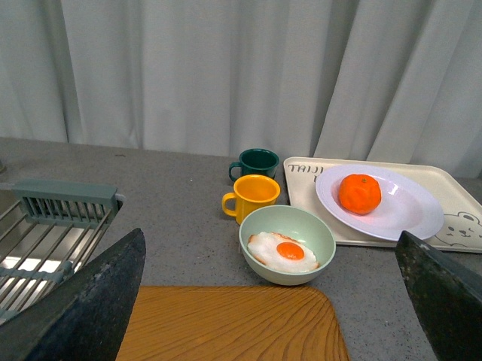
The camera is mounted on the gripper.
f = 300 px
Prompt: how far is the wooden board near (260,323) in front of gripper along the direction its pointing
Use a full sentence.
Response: The forward offset of the wooden board near (260,323) from the gripper's fingertips along the approach axis is 14.7 centimeters.

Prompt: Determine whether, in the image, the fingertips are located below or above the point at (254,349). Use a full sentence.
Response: The fingertips appear above the point at (254,349) in the image.

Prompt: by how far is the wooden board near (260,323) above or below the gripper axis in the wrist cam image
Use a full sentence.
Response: In the gripper's frame, the wooden board near (260,323) sits relative to its pointing line, up or down, at 25.3 centimeters down.

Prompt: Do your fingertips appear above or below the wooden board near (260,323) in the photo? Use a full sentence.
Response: The fingertips appear above the wooden board near (260,323) in the photo.

